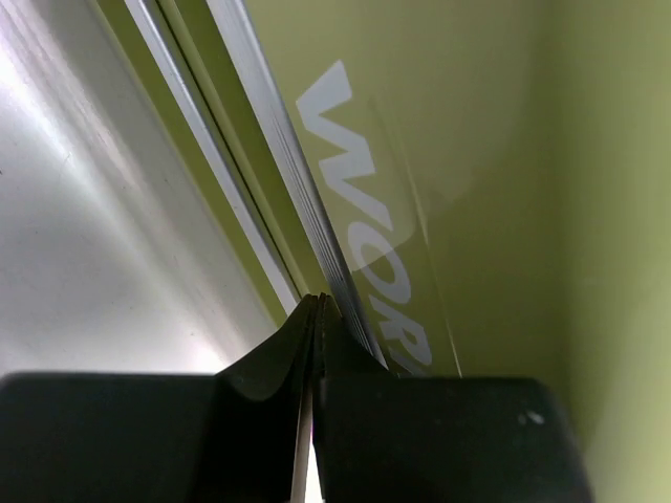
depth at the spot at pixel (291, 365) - 0.08 m.
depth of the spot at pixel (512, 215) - 0.05 m.
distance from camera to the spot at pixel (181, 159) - 0.20 m.
